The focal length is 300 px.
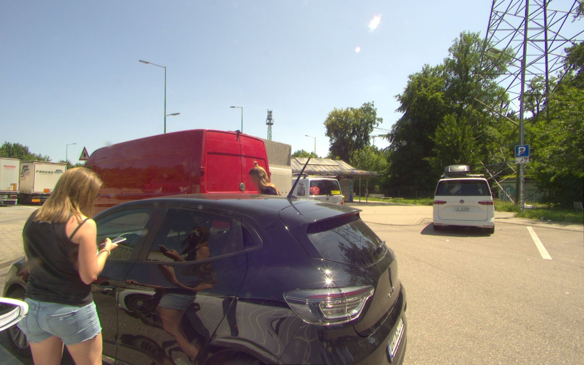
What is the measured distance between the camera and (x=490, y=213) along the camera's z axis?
9.60m

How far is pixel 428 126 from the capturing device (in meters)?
51.8

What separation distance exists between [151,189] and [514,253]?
26.8 feet

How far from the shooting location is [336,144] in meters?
64.3

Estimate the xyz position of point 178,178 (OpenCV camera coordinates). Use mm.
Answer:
(-1980, -163, 5188)

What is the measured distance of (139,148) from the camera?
6.12 metres

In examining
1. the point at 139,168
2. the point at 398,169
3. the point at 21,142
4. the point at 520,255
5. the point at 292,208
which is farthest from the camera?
the point at 21,142

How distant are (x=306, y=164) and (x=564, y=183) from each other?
72.5 feet

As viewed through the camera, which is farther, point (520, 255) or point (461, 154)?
point (461, 154)

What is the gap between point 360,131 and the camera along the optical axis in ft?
206

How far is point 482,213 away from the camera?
968 cm

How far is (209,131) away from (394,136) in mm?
52637

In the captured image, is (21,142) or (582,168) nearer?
(582,168)

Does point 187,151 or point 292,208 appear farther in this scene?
point 187,151

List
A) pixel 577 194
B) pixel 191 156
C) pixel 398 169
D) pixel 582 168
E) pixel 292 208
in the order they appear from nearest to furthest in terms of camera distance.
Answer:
pixel 292 208
pixel 191 156
pixel 582 168
pixel 577 194
pixel 398 169

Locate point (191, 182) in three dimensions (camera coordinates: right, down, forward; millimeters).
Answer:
(-1682, -91, 4965)

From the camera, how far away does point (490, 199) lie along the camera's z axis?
9.61 metres

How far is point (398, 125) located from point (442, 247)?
4844 centimetres

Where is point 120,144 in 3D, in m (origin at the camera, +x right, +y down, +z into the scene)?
(-3.84, -0.93, 6.66)

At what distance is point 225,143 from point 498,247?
7.35 metres

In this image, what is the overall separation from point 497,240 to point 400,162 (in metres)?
46.7

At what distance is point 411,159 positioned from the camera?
5242 centimetres

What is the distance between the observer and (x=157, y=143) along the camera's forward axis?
18.7ft
